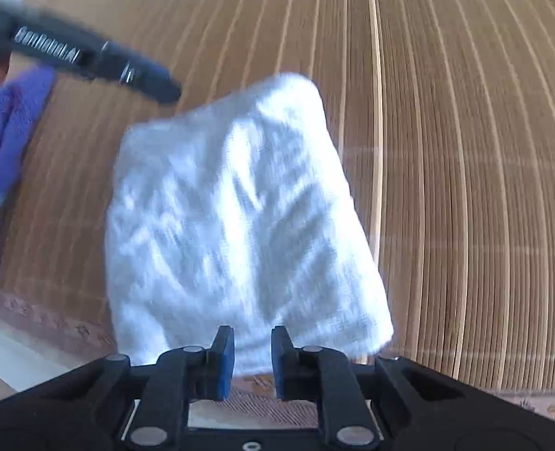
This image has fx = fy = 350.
Of pixel x=69, y=188 and pixel x=464, y=194, the camera is farther from pixel x=69, y=188.
Along the camera's viewing axis, pixel x=487, y=353 is 17cm out.
The distance from pixel x=69, y=188 to pixel x=487, y=353 is 39cm.
The distance from the camera to pixel x=221, y=3 exceeds that to pixel x=403, y=131 by 14cm.
The range from the camera to pixel x=469, y=347 is 17cm.
